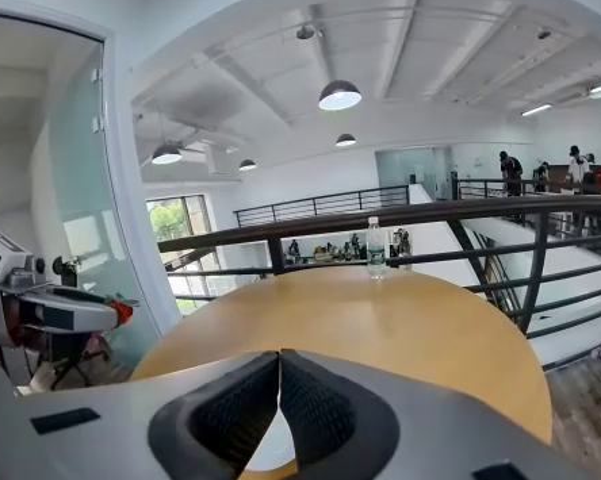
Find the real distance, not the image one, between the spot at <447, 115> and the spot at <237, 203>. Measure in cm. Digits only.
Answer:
717.5
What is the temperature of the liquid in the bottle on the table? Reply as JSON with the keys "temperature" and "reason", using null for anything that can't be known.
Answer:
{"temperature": null, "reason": "A photo can't show how warm or cold the bottle's contents are."}
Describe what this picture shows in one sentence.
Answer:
A gripper with two dark textured fingers points at a round wooden table with a clear bottle on it, beside a dark railing on an upper floor of a bright white building with hanging lamps and a few people in the background.
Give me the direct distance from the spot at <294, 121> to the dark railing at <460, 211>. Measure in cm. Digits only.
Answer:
602.2
